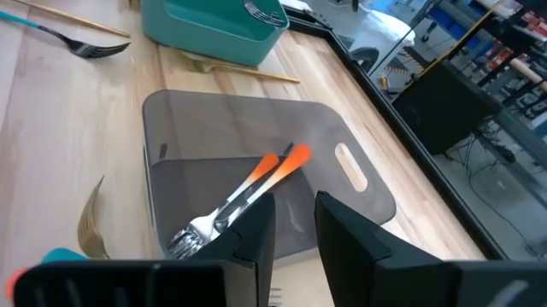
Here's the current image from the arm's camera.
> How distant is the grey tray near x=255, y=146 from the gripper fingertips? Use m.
0.227
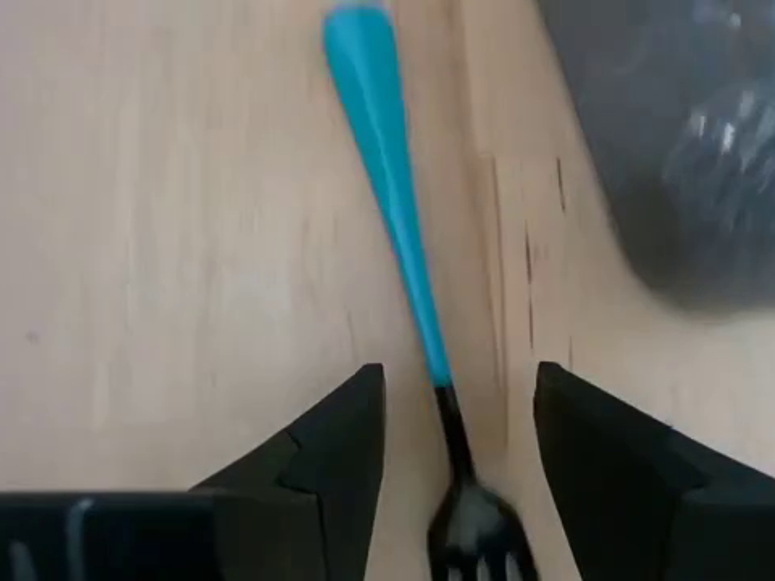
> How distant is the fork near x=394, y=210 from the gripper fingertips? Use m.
0.044
